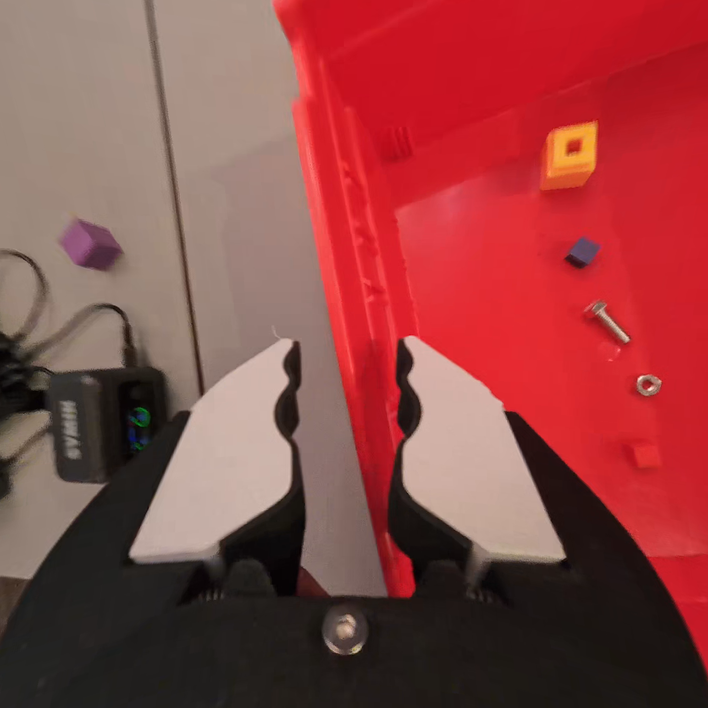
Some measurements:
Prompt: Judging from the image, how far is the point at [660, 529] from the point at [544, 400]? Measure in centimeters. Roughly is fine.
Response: ~8 cm

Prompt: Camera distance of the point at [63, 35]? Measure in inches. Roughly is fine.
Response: ~12 in

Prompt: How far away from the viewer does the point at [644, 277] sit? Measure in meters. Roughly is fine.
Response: ~0.19 m

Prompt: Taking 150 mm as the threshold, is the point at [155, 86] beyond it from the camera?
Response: yes

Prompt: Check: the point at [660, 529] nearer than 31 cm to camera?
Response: yes

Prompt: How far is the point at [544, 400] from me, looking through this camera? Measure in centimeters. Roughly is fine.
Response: ~20 cm

